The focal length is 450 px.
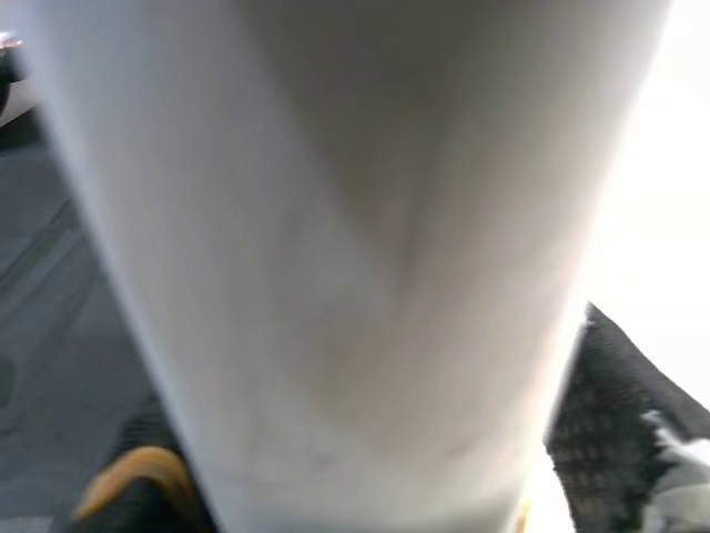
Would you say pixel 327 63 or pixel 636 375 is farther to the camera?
pixel 636 375

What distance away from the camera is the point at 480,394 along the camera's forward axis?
0.062 meters

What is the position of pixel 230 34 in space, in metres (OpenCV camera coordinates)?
(-0.012, -0.022, 0.042)

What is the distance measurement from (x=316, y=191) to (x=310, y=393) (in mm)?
26

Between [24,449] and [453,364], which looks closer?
[453,364]

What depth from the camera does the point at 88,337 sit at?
0.250 m

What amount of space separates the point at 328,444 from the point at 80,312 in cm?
26.3

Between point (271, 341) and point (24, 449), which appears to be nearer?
point (271, 341)

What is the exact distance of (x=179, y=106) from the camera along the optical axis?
48mm

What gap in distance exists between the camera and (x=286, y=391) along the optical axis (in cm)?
5.8

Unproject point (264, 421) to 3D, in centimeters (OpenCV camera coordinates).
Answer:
(-1.2, 2.1, 6.0)

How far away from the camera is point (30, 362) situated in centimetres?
23.8

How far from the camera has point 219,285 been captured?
5.6cm

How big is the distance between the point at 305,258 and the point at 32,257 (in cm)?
34.8

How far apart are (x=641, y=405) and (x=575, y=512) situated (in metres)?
0.021

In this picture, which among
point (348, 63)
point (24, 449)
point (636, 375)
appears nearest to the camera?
point (348, 63)

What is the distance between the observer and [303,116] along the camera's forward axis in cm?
4.5

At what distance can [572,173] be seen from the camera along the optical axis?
0.223ft

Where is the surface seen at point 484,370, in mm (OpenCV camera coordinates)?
(18, 14, 61)

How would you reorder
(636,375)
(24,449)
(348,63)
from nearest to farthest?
(348,63) < (636,375) < (24,449)

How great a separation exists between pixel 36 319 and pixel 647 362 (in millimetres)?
307

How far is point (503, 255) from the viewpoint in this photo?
5.5cm

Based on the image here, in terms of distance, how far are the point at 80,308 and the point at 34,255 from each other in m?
0.086
